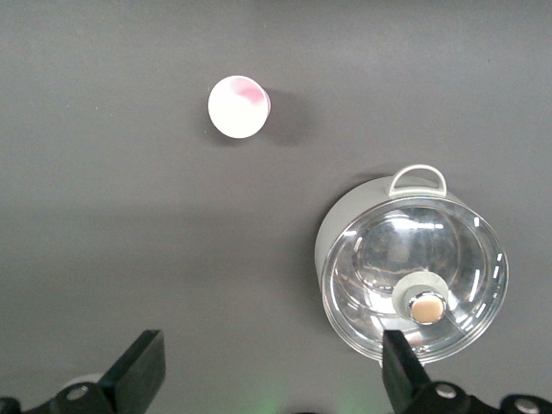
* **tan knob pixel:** 426,309
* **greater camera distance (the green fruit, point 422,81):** green fruit not visible
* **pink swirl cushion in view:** N
